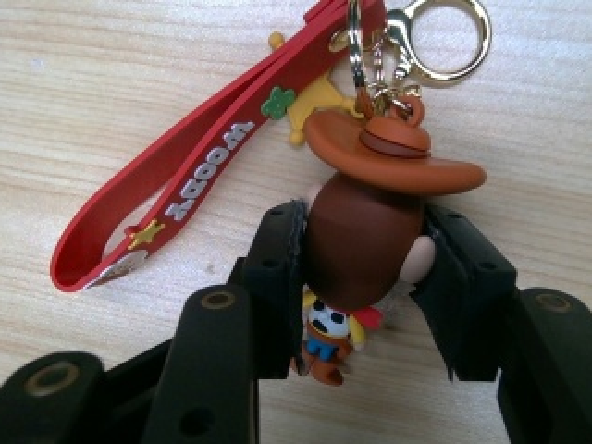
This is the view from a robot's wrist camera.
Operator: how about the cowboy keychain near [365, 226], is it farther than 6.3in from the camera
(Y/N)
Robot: N
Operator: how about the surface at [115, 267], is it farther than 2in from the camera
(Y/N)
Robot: Y
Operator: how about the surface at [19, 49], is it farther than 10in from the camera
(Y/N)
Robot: N
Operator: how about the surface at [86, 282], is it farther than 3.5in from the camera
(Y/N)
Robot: Y
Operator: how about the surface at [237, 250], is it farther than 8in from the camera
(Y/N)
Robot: N
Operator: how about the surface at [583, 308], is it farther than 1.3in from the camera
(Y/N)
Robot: Y
